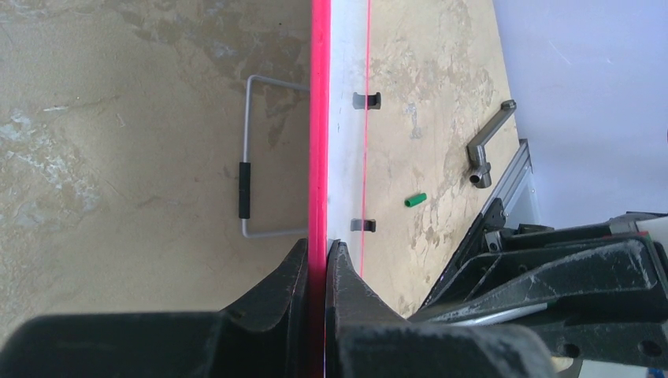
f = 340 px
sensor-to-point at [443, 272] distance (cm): 59.4
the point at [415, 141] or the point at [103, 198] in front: point at [103, 198]
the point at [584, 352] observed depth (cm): 17.1
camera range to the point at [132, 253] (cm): 26.1
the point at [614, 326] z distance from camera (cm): 16.4
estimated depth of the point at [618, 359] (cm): 16.4
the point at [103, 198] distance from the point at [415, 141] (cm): 39.7
